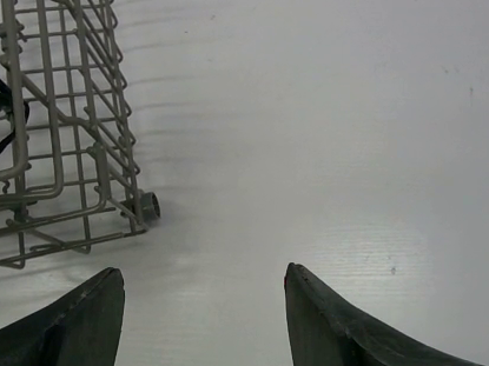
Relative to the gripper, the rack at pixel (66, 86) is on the left.
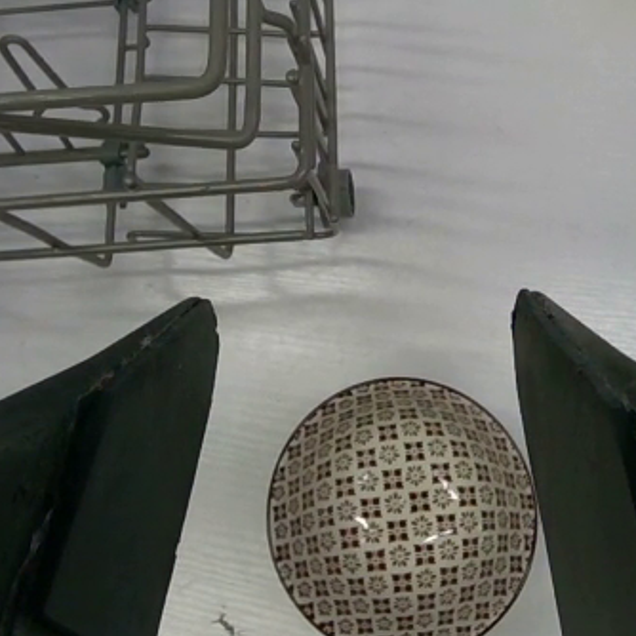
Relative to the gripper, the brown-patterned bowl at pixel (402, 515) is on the right.
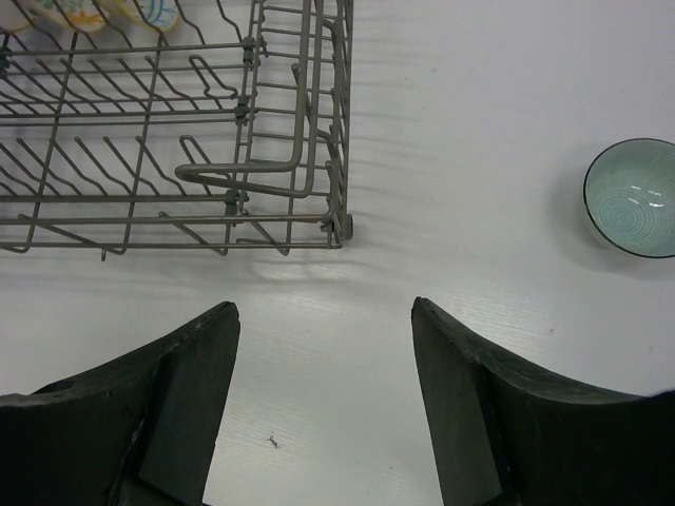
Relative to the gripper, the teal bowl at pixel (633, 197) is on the right.
